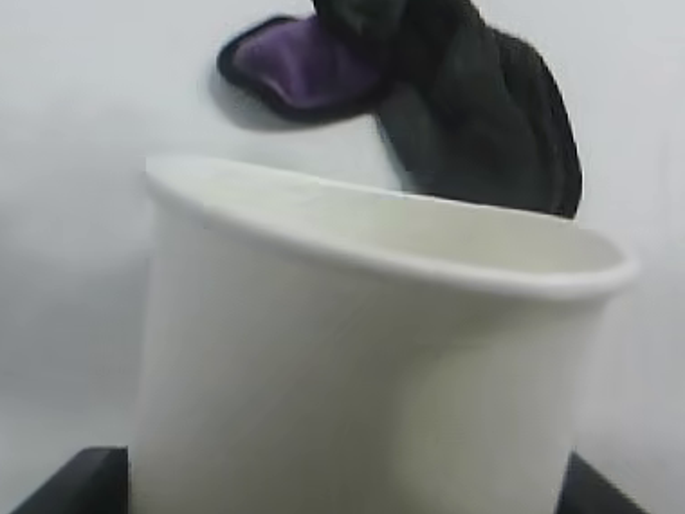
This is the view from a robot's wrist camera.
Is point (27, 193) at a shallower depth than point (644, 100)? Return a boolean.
true
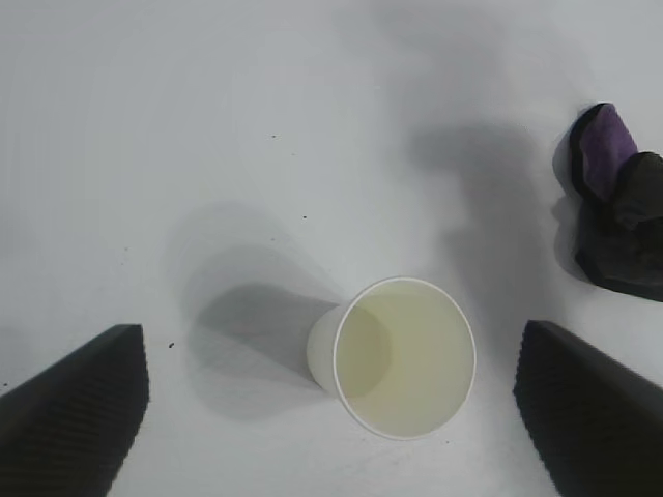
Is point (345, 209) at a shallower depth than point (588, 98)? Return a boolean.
true
